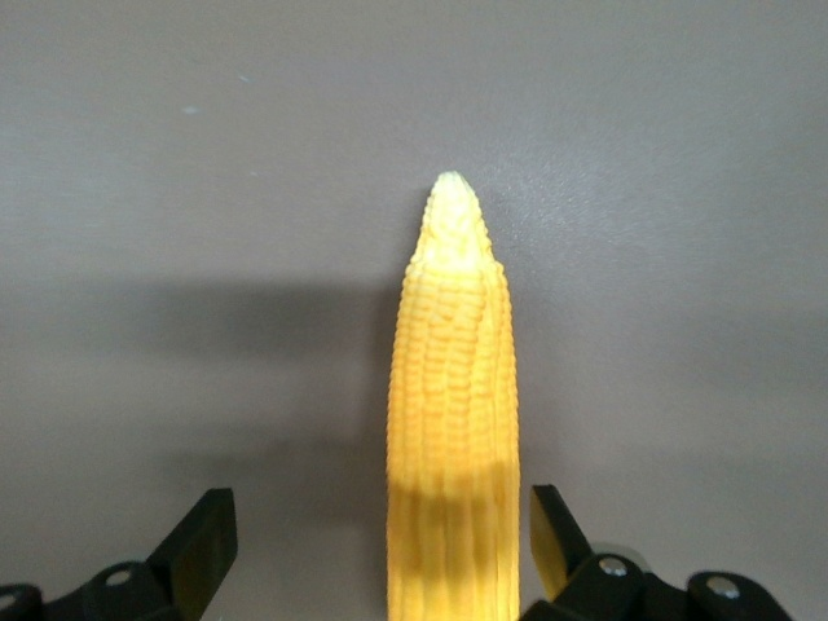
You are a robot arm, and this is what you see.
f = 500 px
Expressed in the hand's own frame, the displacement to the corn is 21 mm right, 37 mm up and 12 mm back.
